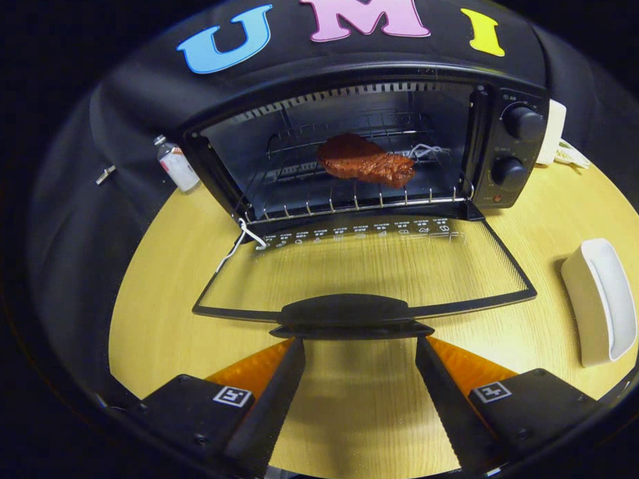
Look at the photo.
<question>From this vantage point, how far off is the toaster oven door at <363, 268>? Round it. Tell me briefly.</question>
<answer>Looks like 22 centimetres.</answer>
<question>Camera-to-spot at <361, 260> range? Round it. Answer in a sentence.</question>
<answer>The spot at <361, 260> sits about 23 centimetres away.</answer>
<question>How do the spot at <358, 85> and the spot at <233, 283> compare, which is closer to the camera? Tell me briefly.</question>
<answer>The spot at <358, 85>, by the look of it.</answer>
<question>Estimate depth: the spot at <412, 369>. Round it. Tell me briefly.</question>
<answer>Around 14 centimetres.</answer>
<question>How far does the camera sit from the spot at <208, 363>? Round it. Tell me briefly.</question>
<answer>20 centimetres.</answer>
<question>In this picture, how far from the camera is the spot at <473, 268>? Round it. Answer in a sentence.</question>
<answer>That's 18 centimetres.</answer>
<question>what depth is the spot at <285, 357> at
Round it. Tell me briefly.</question>
<answer>12 centimetres from the camera.</answer>
<question>Please estimate how far the spot at <361, 260> lies from the toaster oven door at <363, 268>. Round it. Tell me briefly.</question>
<answer>Best guess: 1 centimetre.</answer>
